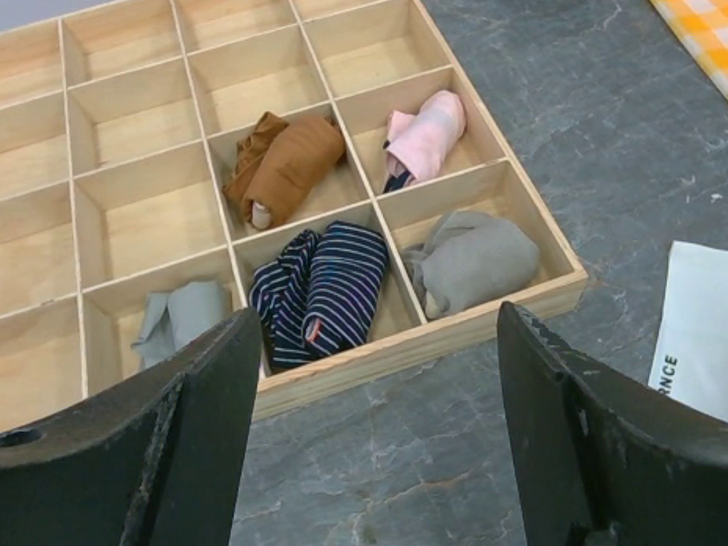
Which has the larger depth value, the point at 413,182 or the point at 485,531?
A: the point at 413,182 B: the point at 485,531

A: the point at 413,182

Under 90 cm from the camera, the point at 465,33?
A: No B: Yes

B: Yes

how far behind the point at 670,187, depth-wise, is the point at 512,5?
A: 24.2 cm B: 13.0 cm

B: 13.0 cm

The point at 316,201 — depth?
A: 50.5 cm B: 27.4 cm

A: 50.5 cm

For this image, is the point at 16,212 less than 80 cm away from the camera?
A: No B: Yes

B: Yes

How far would I have to move to get from the point at 316,201 to the point at 512,5 in a straight line?
A: 60.7 cm B: 31.3 cm

B: 31.3 cm

